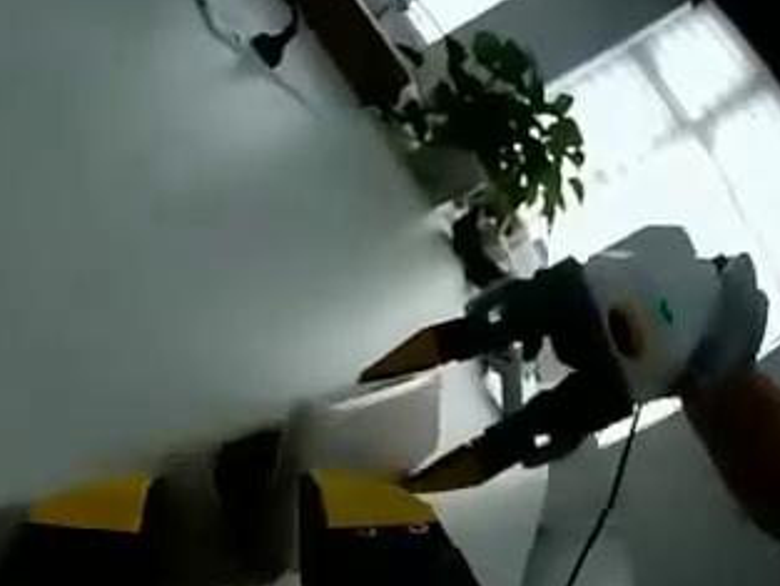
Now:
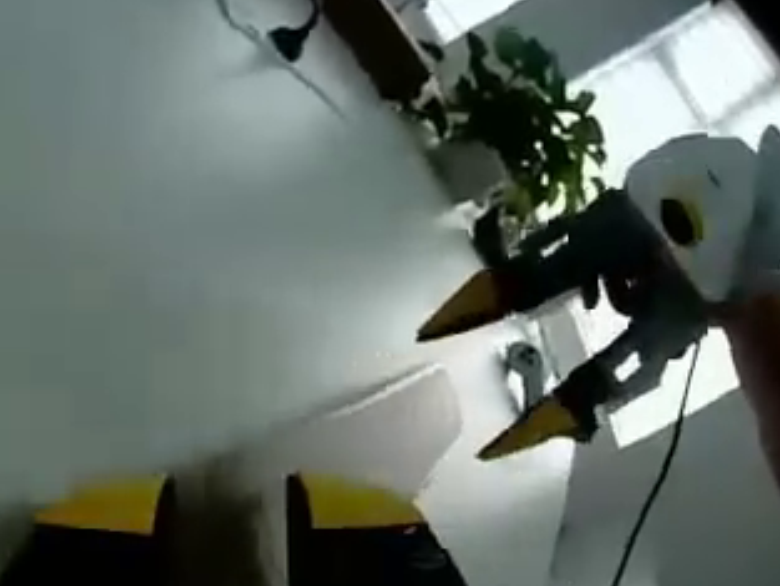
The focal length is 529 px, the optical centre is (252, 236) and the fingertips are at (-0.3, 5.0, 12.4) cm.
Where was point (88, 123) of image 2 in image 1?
[77, 132]
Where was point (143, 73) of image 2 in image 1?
[129, 83]
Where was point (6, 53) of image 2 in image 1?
out of view
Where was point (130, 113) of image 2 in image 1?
[117, 122]
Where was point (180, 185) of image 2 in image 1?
[164, 190]
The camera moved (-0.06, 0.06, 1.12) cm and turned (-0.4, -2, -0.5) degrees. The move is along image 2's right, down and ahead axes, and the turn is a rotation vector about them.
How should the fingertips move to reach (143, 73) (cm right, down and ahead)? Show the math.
In image 1: (129, 83)
Lens distortion: small
Corrected for the turn = (129, 83) rotated by (0.4, 2, 0.5) degrees = (149, 79)
Parallax in x = 149 - 143 = 6 px, too small to triangulate
Estimated depth: about 25.8 cm
Right of the camera: about -5.6 cm
Down from the camera: about -8.3 cm
From the fingertips = (right, down, depth) - fingertips = (-5.6, -8.3, 25.8) - (-0.3, 5.0, 12.4) = (-5.3, -13.3, 13.4) cm
Between the fingers? no
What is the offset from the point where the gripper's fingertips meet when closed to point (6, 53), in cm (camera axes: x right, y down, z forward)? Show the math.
In image 1: out of view, so can't triangulate
Estimated depth: about 17.9 cm
Right of the camera: about -9.5 cm
Down from the camera: about -7.0 cm
From the fingertips = (right, down, depth) - fingertips = (-9.5, -7.0, 17.9) - (-0.3, 5.0, 12.4) = (-9.2, -12.0, 5.5) cm
Between the fingers? no
